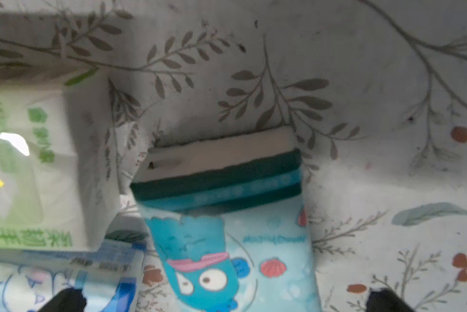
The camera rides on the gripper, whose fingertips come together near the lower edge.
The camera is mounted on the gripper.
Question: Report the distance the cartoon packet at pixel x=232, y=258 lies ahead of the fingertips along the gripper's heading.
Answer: 13 millimeters

